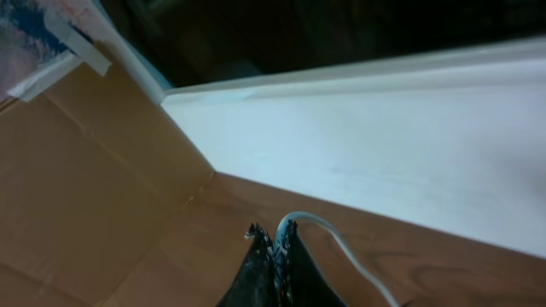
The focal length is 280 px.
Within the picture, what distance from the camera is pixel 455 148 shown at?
408 mm

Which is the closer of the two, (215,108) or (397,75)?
(397,75)

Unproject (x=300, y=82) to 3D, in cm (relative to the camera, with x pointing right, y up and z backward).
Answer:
(5.5, 12.8, -50.6)

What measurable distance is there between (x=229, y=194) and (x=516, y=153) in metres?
0.81

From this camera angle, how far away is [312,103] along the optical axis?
51.2 cm

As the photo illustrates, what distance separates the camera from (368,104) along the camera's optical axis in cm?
43.8

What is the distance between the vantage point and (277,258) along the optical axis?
0.252 ft

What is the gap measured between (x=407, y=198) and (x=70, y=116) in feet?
3.00

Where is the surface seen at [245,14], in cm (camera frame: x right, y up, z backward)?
(-5.2, 28.4, -56.7)

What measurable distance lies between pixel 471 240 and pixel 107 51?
1.06m

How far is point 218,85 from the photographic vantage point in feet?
2.44

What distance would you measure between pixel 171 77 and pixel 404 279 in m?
0.86

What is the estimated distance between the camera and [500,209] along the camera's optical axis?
17.41 inches

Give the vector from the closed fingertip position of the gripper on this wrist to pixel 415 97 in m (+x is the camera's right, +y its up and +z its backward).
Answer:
(0.201, 0.111, -0.288)

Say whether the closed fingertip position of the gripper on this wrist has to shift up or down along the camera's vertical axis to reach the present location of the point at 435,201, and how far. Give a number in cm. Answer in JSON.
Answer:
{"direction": "down", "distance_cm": 5.8}

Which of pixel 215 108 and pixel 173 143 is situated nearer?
pixel 215 108

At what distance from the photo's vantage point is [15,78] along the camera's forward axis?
71.2 cm

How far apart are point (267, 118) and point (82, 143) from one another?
1.941ft

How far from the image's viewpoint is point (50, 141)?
773mm

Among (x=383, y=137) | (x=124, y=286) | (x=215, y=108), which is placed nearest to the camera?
(x=383, y=137)

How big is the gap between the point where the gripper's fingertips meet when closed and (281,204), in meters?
0.76

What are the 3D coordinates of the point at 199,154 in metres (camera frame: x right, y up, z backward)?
(-0.284, -0.010, -1.103)

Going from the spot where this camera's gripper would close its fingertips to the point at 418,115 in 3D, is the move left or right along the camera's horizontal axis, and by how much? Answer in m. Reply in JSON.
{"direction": "right", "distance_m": 0.216}

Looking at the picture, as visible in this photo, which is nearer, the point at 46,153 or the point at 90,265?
the point at 46,153

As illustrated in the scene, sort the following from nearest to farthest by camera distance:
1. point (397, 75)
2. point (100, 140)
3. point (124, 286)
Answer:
point (397, 75), point (100, 140), point (124, 286)

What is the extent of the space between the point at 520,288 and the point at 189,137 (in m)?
0.98

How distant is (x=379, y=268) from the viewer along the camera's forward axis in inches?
22.60
